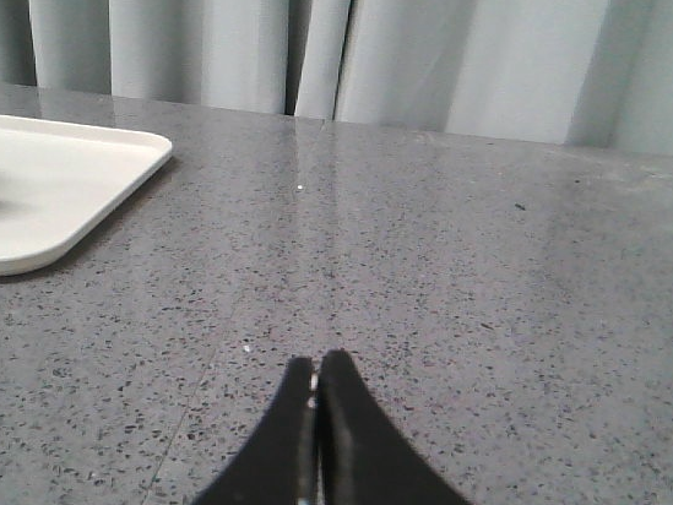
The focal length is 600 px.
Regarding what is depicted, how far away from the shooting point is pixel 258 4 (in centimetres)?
57.6

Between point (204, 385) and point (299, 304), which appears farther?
point (299, 304)

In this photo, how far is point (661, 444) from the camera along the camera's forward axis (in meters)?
0.24

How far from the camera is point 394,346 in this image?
10.89 inches

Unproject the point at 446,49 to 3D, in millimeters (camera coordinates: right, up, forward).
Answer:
(110, 203, 606)

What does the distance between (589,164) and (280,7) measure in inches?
12.80

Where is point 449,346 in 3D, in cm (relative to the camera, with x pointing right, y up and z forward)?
(5.2, -4.3, 28.1)

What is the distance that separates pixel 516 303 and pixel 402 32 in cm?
35.8

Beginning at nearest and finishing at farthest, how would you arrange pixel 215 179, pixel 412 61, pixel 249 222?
1. pixel 249 222
2. pixel 215 179
3. pixel 412 61

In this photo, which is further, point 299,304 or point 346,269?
point 346,269

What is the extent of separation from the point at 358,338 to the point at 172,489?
0.11 metres

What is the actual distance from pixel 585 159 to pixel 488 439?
409 mm

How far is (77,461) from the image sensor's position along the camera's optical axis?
0.20 m

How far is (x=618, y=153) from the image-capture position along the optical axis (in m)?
0.60

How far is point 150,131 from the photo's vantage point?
531 mm

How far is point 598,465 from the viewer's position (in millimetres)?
224

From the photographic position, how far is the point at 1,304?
0.28 metres

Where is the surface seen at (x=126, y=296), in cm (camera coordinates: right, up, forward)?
(-10.2, -2.1, 29.2)

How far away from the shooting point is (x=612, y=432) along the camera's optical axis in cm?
24.1

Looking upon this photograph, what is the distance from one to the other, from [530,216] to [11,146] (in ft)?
1.28

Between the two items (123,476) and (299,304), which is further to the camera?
(299,304)

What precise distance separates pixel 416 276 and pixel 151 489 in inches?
7.38

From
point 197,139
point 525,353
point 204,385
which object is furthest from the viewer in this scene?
point 197,139
